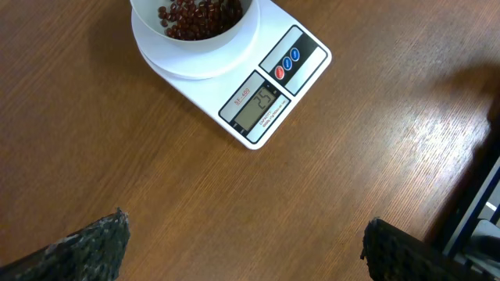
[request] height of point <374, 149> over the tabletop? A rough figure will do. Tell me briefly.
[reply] It's 0 millimetres up.
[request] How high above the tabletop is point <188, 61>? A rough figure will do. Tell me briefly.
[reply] Its height is 40 millimetres.
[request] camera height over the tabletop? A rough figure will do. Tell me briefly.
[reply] It's 302 millimetres up.
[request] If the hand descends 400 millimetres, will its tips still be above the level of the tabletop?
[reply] No.
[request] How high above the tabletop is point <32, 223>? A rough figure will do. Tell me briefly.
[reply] It's 0 millimetres up.
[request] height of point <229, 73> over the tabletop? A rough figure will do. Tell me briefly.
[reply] It's 24 millimetres up.
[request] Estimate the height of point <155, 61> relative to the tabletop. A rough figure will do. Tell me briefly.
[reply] Its height is 39 millimetres.
